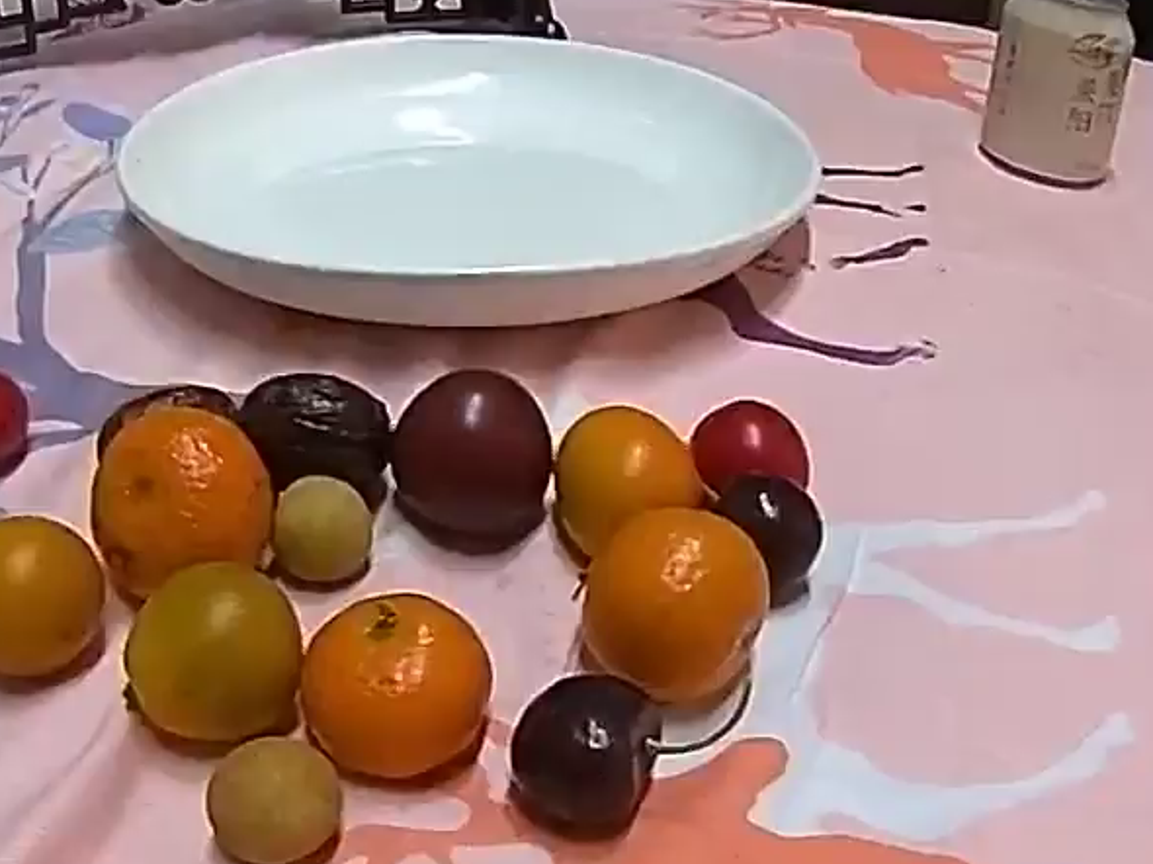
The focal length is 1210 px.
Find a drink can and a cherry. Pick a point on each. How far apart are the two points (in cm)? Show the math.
Drink can: pixel (1060, 79), depth ≈ 46.9 cm
Cherry: pixel (585, 753), depth ≈ 22.2 cm
Difference in the image plane ≈ 34.1 cm
Depth difference = 46.9 − 22.2 = 24.7 cm
Distance = √(difference in the image plane² + depth difference²) = √(34.1² + 24.7²) = 42.1 cm
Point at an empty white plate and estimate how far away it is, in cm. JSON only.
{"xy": [718, 251], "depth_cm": 35.1}
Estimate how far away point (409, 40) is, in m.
0.518
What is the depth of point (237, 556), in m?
0.268
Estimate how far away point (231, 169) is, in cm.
45.6
